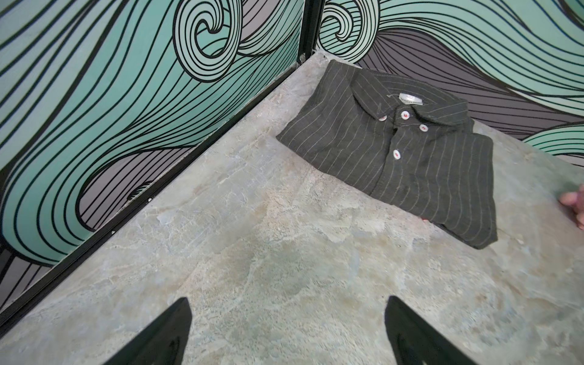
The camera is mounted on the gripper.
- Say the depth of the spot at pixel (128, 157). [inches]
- 9.4 inches.
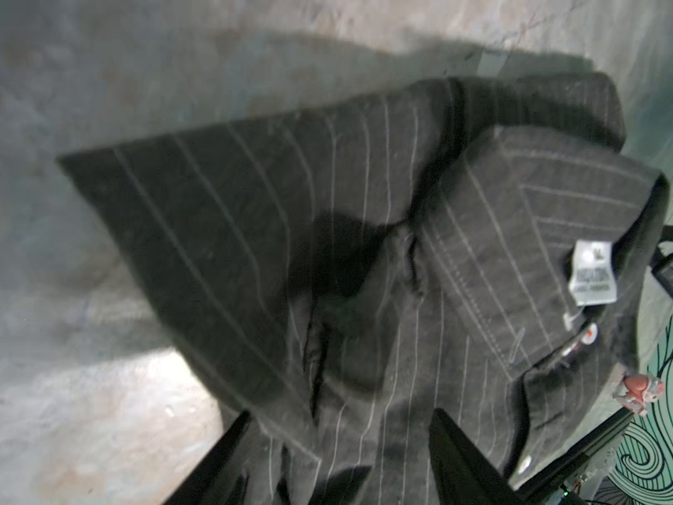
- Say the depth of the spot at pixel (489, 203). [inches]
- 3.8 inches.
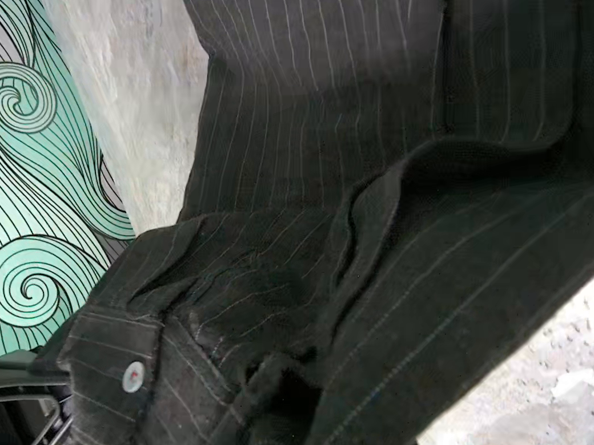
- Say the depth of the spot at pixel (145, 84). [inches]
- 15.9 inches.
